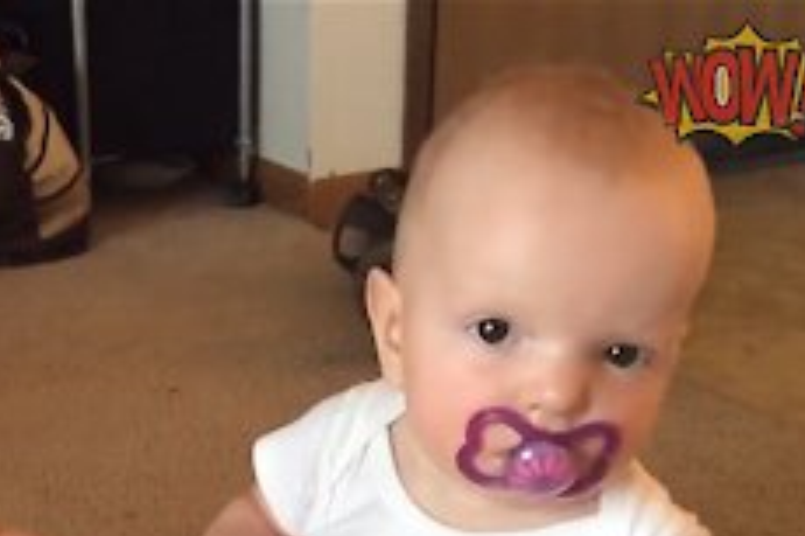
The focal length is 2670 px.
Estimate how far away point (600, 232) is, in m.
1.012
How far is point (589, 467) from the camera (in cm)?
104.3
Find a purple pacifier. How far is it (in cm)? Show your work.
Location: (540, 453)
Opposite edges: (456, 453), (610, 460)
Size in pixels = sqrt((610 - 456)^2 + (460 - 453)^2) = 154 px
Real size: about 6.0 cm
Distance = focal length * real size / size in pixels = 2670 * 6.0 / 154 = 104.0 cm
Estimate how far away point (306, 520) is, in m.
1.158
